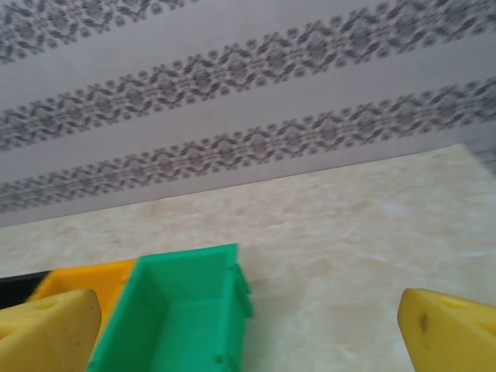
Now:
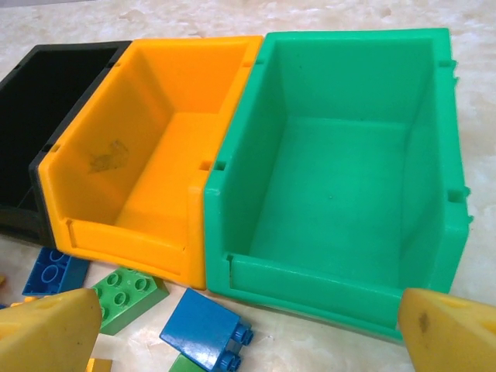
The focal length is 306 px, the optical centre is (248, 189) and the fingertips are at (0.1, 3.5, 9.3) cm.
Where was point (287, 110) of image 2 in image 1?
[168, 300]
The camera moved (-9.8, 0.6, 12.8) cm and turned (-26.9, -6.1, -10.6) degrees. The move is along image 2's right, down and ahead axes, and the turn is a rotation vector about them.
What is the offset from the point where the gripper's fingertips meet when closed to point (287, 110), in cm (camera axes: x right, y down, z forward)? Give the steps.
Match in image 1: (168, 300)
Lens distortion: small
Corrected for the turn = (168, 300) rotated by (26.9, 6.1, 10.6) degrees = (200, 139)
Parallax in x = 200 - 287 = -87 px
Pixels from centre = 200 - 248 = -48 px
Depth = (focal length * move right - pixels from centre * move ahead) / parallax = (306 * (-9.8) - (-48) * 12.8) / (-87) = (-2998.8 - (-614.4)) / (-87) = -2384.4 / (-87) = 27.4 cm
Right of the camera = (x - centre x) * depth / focal length = (287 - 248) * 27.4 / 306 = 3.5 cm
Down from the camera = (y - centre y) * depth / focal length = (110 - 189) * 27.4 / 306 = -7.1 cm
From the fingertips = (right, down, depth) - fingertips = (3.5, -7.1, 27.4) - (0.1, 3.5, 9.3) = (3.4, -10.6, 18.1) cm
If I closed now, would that point be between the fingertips? no
